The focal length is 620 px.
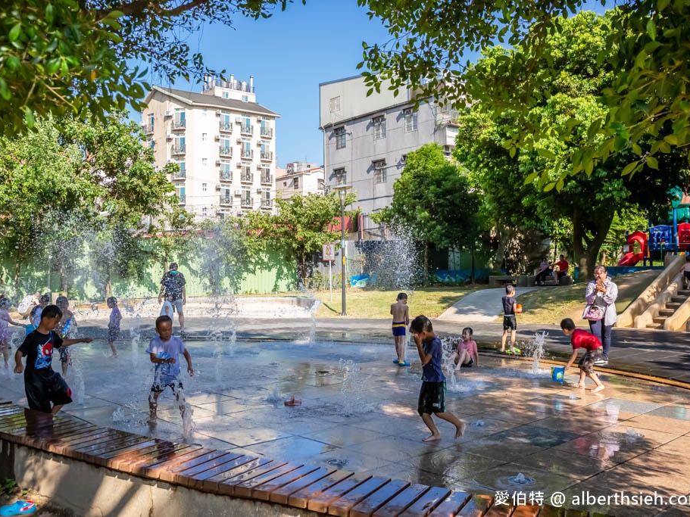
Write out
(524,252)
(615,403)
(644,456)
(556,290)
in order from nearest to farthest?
1. (644,456)
2. (615,403)
3. (556,290)
4. (524,252)

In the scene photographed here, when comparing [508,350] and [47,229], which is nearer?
[508,350]

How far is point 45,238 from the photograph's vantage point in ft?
81.2

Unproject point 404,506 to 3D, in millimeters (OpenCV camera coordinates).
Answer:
(325, 1346, 3401)

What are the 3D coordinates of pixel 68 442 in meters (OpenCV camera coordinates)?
(-2.07, 1.38, 4.62)

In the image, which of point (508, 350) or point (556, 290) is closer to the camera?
point (508, 350)

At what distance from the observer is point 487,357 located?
12.6 meters

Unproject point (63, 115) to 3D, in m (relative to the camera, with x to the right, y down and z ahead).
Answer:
(-2.03, -1.03, 4.45)

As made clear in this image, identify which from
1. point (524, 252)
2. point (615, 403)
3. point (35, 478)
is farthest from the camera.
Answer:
point (524, 252)

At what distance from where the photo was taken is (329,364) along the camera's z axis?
449 inches

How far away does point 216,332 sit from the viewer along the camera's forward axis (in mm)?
16879

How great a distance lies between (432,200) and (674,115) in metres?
29.7

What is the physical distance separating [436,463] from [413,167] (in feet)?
101

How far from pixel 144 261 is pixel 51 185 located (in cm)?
735

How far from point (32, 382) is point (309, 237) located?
2836 cm

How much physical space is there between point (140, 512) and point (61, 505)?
0.89 meters

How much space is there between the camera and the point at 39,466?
471 centimetres

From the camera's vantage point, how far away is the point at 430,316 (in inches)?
915

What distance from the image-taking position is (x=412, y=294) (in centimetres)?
2801

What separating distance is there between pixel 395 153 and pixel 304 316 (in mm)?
21329

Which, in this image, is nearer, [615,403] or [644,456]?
[644,456]

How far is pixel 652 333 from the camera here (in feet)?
53.7

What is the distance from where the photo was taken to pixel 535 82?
22.3 ft
